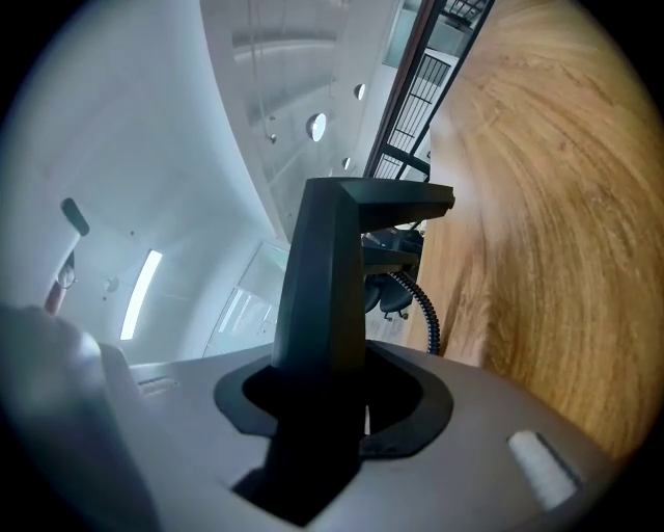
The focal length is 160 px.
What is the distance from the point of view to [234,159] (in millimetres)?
1259

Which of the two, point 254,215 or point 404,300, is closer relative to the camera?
point 404,300

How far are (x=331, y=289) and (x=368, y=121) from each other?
6385mm

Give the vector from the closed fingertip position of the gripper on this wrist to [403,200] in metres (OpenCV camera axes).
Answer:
(0.061, -0.103, 0.004)

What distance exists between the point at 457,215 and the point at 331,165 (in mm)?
6327

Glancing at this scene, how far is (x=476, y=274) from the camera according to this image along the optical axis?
0.14 meters

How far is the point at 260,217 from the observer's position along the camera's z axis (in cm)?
226.2

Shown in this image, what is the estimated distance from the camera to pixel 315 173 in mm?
4766

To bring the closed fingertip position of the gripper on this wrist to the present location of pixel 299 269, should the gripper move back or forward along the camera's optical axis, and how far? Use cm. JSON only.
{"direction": "back", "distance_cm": 2.7}

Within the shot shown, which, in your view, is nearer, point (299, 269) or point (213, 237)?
point (299, 269)

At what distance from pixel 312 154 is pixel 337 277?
5.25 metres

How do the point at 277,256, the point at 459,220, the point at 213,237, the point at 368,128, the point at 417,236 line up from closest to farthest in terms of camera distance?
the point at 459,220 < the point at 417,236 < the point at 213,237 < the point at 277,256 < the point at 368,128

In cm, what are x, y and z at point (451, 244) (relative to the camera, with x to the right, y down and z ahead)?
(17.8, -2.9, 20.2)

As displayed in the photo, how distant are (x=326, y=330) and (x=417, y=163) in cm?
110.0

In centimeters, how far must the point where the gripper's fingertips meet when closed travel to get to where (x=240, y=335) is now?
299.5

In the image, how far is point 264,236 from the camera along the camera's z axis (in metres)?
2.74

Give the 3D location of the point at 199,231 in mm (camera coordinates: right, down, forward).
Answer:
(-1999, -493, 1902)

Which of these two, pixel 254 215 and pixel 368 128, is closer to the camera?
pixel 254 215

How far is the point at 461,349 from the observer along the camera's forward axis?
118mm

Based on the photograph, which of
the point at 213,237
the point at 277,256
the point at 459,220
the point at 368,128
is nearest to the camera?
the point at 459,220

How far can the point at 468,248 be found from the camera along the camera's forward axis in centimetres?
16.4

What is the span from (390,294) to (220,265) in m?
2.71

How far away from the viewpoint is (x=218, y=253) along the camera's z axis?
2.38 meters

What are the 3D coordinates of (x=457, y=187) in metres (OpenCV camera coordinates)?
(0.226, -0.140, 0.225)

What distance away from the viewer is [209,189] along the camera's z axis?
174.7 cm

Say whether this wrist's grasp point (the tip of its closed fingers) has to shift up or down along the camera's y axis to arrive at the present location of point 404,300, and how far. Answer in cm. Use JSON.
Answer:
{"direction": "down", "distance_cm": 18.9}

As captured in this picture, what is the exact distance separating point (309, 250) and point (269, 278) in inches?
115.15
